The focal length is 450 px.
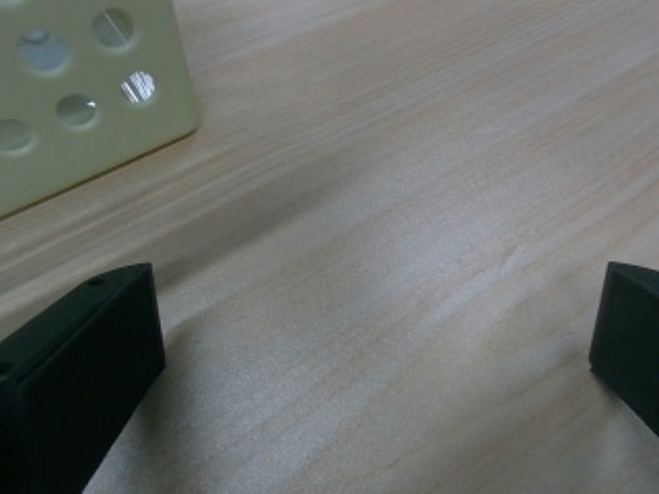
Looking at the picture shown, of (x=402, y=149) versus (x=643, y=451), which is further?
(x=402, y=149)

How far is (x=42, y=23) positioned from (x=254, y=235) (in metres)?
0.061

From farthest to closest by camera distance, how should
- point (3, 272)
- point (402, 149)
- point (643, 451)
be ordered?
point (402, 149) → point (3, 272) → point (643, 451)

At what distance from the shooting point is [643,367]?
74 millimetres

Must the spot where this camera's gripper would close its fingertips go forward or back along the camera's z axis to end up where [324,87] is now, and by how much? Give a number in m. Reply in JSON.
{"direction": "forward", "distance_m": 0.032}

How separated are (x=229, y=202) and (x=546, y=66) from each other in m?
0.117

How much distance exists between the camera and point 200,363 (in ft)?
0.315

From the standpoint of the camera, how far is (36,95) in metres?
0.098

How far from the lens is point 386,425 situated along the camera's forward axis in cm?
8.9

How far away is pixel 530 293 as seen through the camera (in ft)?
0.341

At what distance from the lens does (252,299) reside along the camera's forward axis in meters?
0.104

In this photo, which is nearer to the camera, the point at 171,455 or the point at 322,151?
the point at 171,455

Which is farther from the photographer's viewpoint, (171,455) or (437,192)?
(437,192)

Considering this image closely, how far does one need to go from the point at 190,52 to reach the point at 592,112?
0.135 metres

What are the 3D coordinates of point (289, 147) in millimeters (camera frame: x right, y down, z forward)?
(-12, -29, 131)

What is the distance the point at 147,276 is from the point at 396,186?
0.230 feet

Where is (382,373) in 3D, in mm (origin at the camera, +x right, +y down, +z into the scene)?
(11, 27, 94)

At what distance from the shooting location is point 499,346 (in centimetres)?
9.7

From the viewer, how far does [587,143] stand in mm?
131

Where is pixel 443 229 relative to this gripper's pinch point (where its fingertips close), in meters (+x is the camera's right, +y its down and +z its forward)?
(0.017, -0.012, 0.001)

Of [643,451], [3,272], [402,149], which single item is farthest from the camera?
[402,149]

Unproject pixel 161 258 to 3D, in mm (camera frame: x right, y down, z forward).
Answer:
(-41, 3, 110)

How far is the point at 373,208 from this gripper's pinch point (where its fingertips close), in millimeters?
18

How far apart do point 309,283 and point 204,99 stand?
7.4 centimetres

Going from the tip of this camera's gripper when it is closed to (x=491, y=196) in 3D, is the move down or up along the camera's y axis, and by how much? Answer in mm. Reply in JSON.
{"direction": "up", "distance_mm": 21}

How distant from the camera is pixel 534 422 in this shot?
8.8 cm
